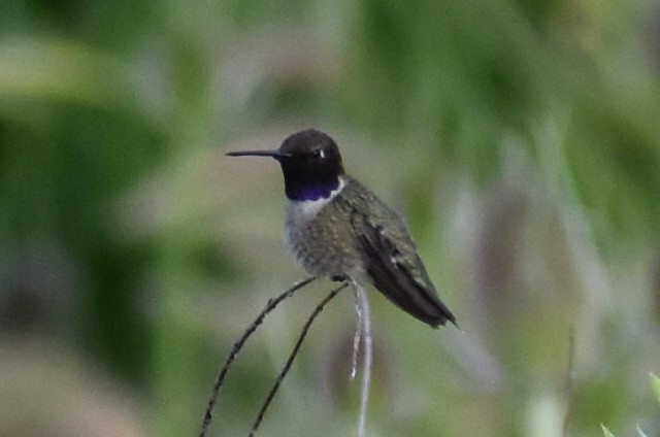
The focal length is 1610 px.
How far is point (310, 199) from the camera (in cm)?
47.2
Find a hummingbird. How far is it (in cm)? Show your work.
Position in the image: (349, 228)
Edge pixels: (276, 149), (439, 325)
Size in pixels = √((439 - 276)² + (325 - 149)²) = 240 px
True size ≈ 7.0 cm
Distance = focal length · true size / size in pixels = 1610 · 7.0 / 240 = 47.0 cm
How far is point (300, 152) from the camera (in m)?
0.468
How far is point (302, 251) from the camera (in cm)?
48.0
